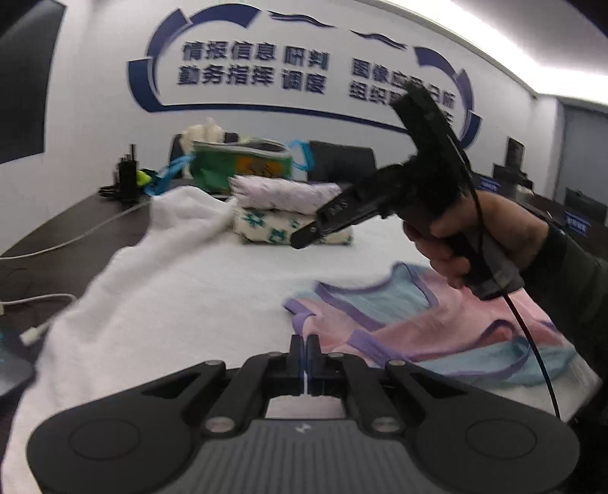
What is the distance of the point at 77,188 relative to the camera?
2032 millimetres

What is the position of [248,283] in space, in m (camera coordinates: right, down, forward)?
(-0.066, 0.009, 0.332)

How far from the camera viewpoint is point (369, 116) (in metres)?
2.48

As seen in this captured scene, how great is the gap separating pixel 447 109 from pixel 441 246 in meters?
3.36

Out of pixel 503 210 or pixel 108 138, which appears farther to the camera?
pixel 108 138

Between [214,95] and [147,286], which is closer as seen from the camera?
[147,286]

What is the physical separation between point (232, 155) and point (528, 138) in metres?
4.49

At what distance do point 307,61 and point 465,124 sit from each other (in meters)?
1.99

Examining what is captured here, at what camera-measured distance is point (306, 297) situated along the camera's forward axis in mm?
307

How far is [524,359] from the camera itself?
0.22m

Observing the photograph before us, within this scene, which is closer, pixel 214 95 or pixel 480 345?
pixel 480 345

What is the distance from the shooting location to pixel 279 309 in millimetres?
288

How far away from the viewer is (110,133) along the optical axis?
77.45 inches

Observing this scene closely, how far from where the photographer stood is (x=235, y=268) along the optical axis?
0.36 m

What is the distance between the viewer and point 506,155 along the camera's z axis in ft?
9.61

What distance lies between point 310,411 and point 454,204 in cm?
18.6

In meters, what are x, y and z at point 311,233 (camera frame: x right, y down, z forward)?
(0.006, -0.038, 0.259)

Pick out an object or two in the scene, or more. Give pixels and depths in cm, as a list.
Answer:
- white towel (182,304): 27.9 cm
